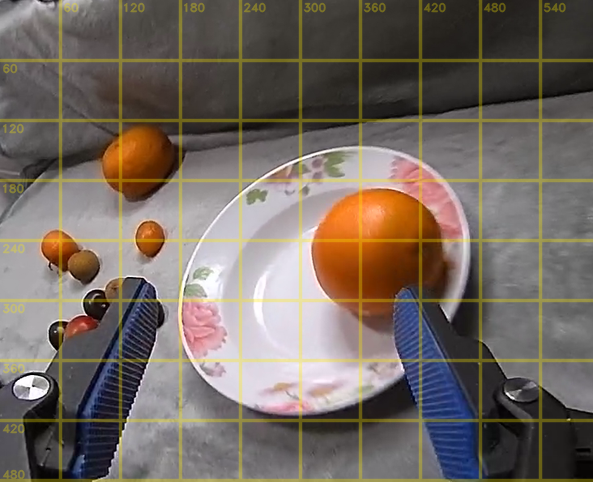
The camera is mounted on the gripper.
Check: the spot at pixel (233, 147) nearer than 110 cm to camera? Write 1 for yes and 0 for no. 1
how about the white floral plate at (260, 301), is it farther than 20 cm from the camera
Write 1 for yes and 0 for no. 1
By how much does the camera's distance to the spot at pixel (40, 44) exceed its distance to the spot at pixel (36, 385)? 35.4 cm
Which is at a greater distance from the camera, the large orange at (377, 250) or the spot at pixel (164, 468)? the spot at pixel (164, 468)
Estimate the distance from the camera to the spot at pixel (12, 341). 41.3 cm
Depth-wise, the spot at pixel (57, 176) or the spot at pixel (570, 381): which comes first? the spot at pixel (570, 381)
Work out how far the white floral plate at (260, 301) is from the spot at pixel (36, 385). 24.5 cm
